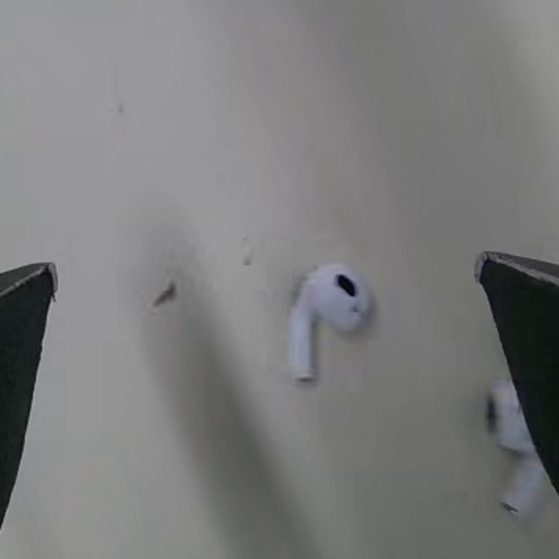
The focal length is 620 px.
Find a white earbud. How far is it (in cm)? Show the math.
Pixel: (333, 297)
Endpoints: (288, 352), (356, 275)
Size in the image = √((356 − 288)² + (352 − 275)²) = 103 px
Actual size ≈ 2.6 cm
Distance = focal length × actual size / size in the image = 620 × 2.6 / 103 = 15.7 cm
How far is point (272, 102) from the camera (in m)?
0.157
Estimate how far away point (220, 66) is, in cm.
15.8
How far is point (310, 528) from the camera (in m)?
0.151
